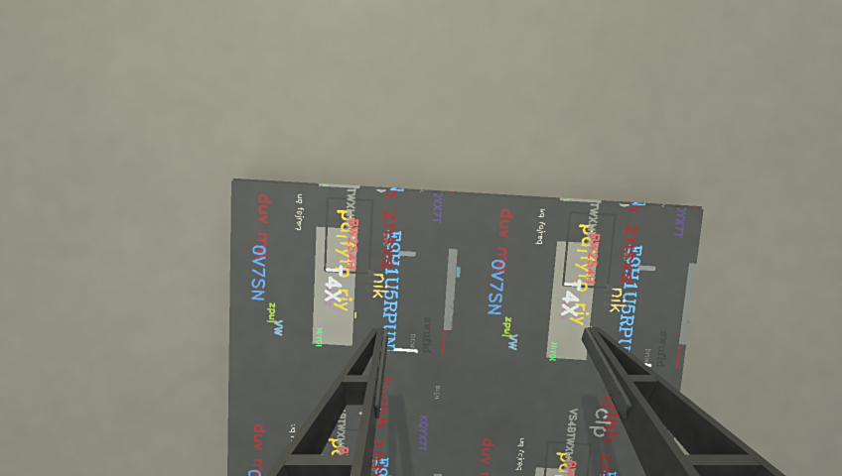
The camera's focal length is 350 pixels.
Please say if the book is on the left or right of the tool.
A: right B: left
B
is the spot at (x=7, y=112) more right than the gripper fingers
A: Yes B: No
B
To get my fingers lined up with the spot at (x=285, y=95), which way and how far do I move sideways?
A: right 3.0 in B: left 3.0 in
B
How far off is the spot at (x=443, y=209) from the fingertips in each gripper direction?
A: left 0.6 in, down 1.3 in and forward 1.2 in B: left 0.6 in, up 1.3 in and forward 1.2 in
B
